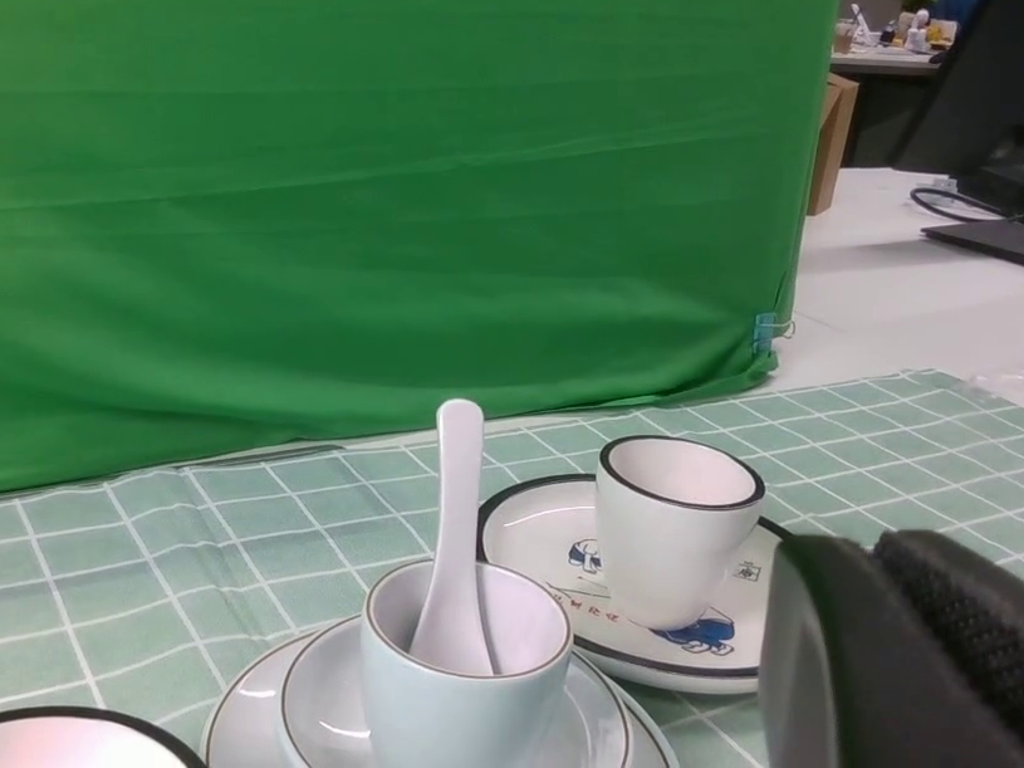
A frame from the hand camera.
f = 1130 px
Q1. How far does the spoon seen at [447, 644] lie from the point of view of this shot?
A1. around 41.7 centimetres

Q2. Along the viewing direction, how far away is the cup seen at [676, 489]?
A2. around 56.1 centimetres

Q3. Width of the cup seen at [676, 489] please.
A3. around 7.3 centimetres

